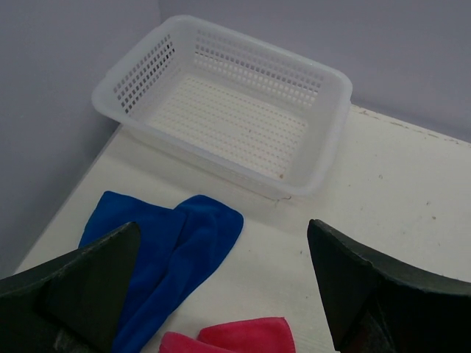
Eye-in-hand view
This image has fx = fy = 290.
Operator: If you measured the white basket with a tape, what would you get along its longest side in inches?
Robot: about 13.9 in
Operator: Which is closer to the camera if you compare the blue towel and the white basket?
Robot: the blue towel
